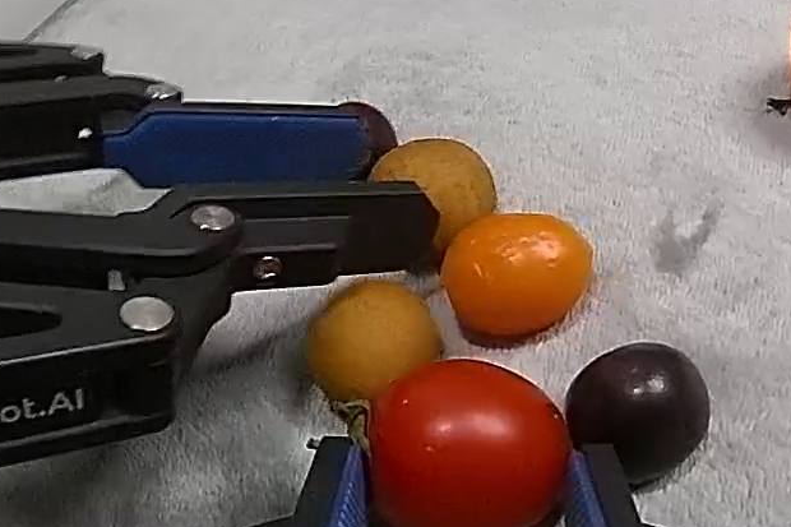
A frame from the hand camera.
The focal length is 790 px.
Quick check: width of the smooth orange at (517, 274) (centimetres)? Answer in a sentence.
From the image, the width of the smooth orange at (517, 274) is estimated at 2.8 centimetres.

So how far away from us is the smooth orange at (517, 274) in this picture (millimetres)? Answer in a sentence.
The range from the camera to the smooth orange at (517, 274) is 145 millimetres.

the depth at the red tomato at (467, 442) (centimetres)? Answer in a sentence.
The estimated depth of the red tomato at (467, 442) from the camera is 11.5 centimetres.

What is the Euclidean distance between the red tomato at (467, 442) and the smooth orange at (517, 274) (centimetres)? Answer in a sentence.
The vector from the red tomato at (467, 442) to the smooth orange at (517, 274) has a length of 4.0 centimetres.

